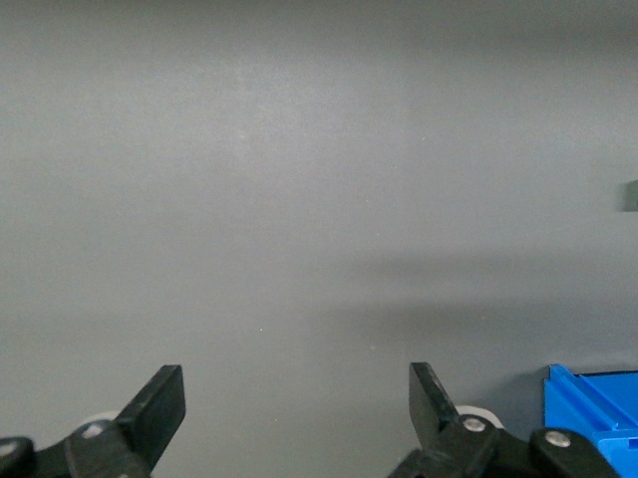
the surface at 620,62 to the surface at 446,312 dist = 38 cm
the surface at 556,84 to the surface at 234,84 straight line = 41 cm
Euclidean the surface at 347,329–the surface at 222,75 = 38 cm
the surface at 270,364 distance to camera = 56 cm
